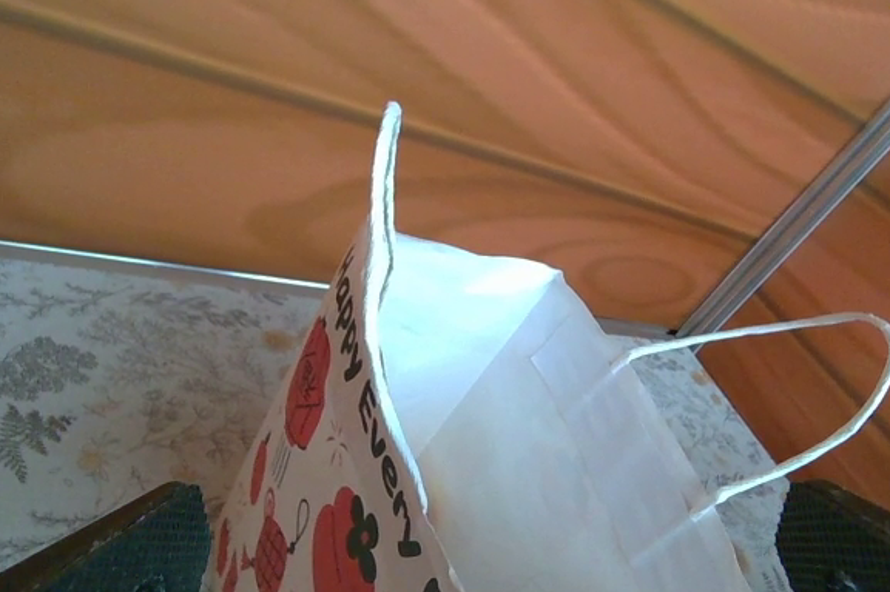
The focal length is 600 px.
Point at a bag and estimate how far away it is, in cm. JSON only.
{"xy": [469, 497], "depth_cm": 35.5}
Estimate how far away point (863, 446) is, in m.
0.771
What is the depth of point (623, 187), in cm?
73.8
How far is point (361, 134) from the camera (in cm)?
56.9
